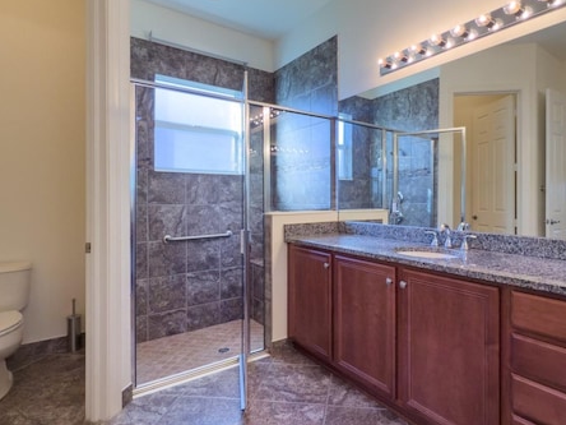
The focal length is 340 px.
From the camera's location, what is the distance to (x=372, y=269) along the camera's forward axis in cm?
183

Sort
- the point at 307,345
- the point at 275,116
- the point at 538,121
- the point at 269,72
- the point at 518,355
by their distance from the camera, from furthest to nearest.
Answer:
the point at 269,72 → the point at 275,116 → the point at 307,345 → the point at 538,121 → the point at 518,355

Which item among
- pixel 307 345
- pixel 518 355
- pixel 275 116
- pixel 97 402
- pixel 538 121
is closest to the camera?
pixel 518 355

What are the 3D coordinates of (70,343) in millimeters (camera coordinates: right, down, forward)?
(-1551, 973, 2779)

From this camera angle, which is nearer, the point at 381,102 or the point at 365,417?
the point at 365,417

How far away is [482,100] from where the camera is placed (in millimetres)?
1845

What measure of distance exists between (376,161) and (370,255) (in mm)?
1082

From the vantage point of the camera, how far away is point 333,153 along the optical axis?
2.92 metres

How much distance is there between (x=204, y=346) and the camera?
2855 mm

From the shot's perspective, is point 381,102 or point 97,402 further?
point 381,102

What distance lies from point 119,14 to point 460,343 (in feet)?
7.58

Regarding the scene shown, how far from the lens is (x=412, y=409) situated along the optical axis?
1.62 m

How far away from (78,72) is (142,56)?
0.62m

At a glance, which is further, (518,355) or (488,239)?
(488,239)

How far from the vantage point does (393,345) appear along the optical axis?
1.71 metres

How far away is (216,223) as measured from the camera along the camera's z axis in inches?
131

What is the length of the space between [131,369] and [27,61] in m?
2.22

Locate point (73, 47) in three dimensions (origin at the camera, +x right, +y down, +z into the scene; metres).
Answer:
(-1.54, -1.24, 2.71)

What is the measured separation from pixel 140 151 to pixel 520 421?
303 cm

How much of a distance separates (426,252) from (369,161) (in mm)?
996

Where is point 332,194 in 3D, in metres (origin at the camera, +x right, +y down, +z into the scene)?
(0.44, -0.16, 2.87)

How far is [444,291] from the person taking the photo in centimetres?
143

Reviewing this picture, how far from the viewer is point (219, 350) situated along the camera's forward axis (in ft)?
9.06
